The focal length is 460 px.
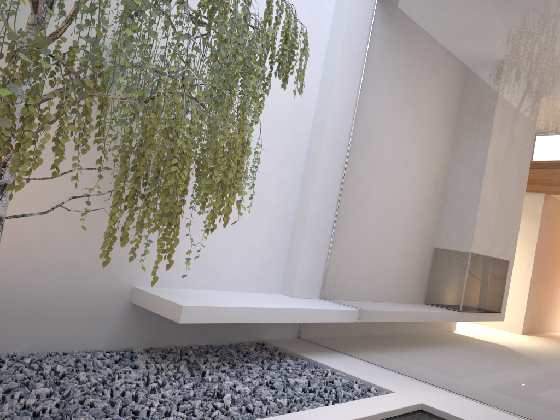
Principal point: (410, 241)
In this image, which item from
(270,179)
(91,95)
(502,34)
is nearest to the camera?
(91,95)

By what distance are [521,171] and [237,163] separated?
6.12 ft

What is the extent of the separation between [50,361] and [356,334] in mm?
1957

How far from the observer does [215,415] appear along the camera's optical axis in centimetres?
217

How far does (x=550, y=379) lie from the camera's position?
8.95 ft

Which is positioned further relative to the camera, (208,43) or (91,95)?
(208,43)

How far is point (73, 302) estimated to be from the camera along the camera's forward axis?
2.76 m

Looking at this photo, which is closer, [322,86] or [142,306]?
[142,306]

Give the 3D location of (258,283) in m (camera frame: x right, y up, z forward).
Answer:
(-1.22, -0.34, 3.76)

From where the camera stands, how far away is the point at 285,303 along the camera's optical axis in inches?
134

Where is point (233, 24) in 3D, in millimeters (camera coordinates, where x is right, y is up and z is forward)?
(-736, 883, 1877)

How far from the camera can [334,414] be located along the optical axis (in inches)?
92.7

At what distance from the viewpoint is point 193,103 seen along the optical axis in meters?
1.65

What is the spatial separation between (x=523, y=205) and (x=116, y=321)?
2722 mm

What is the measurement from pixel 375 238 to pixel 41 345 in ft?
7.31

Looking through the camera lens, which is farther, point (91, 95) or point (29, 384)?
point (29, 384)

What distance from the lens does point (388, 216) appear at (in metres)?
3.70

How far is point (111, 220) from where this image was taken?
1646 millimetres

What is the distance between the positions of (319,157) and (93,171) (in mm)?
1614

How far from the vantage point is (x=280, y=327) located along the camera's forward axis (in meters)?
3.97

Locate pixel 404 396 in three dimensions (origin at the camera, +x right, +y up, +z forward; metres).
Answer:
(-0.01, -0.97, 2.87)

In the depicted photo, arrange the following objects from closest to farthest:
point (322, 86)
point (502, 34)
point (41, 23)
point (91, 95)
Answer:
point (91, 95)
point (41, 23)
point (502, 34)
point (322, 86)

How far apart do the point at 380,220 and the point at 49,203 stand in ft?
7.01
